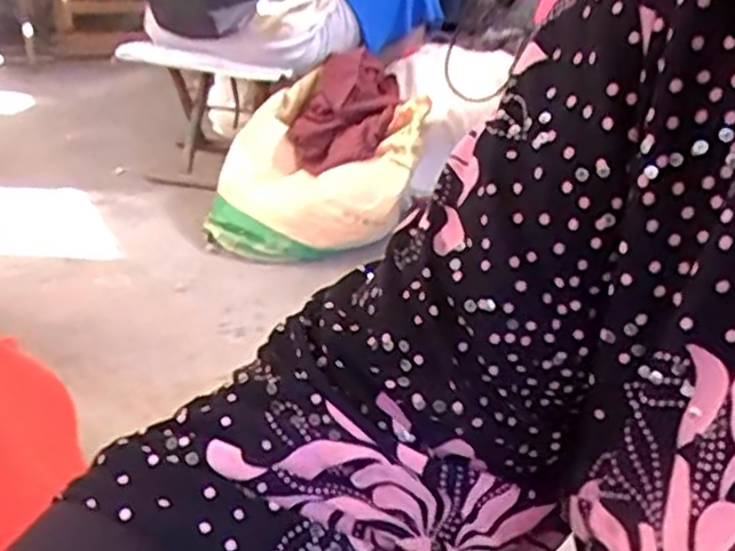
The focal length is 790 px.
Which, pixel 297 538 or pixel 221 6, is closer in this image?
pixel 297 538

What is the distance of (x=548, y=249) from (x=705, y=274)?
4.5 centimetres

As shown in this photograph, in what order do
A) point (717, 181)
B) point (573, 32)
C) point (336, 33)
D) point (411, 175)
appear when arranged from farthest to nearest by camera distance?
point (336, 33) > point (411, 175) > point (573, 32) > point (717, 181)

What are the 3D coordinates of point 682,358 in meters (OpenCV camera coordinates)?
(0.083, 0.022, 0.207)

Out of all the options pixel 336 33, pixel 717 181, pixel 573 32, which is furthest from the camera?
pixel 336 33

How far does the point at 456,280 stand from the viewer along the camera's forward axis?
0.805ft

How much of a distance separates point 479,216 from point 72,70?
2.06m

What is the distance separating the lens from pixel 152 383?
1049 mm

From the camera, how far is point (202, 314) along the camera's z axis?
1.22m

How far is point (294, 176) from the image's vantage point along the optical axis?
1.43 m

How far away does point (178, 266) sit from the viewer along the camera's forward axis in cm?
136.0

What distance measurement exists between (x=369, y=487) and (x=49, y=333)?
98.9 centimetres

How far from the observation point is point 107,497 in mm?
228

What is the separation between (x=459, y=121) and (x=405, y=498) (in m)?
1.29

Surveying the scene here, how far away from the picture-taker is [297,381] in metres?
0.26

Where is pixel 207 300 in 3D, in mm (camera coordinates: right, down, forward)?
(-255, 39, 1258)

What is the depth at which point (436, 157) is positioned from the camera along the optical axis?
1.44 m

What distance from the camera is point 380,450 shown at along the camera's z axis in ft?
0.82

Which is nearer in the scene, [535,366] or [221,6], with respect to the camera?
[535,366]

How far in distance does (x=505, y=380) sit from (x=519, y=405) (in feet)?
0.04

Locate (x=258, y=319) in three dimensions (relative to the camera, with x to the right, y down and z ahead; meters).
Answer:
(-0.175, 0.071, 1.260)

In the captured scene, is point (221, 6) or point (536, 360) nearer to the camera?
point (536, 360)
